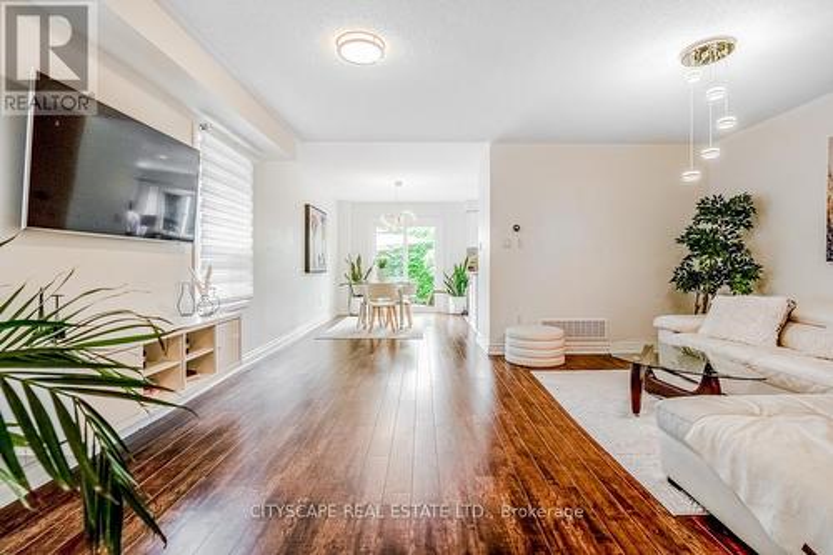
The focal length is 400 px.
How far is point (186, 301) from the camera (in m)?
3.193
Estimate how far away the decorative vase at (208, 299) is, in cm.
331.6
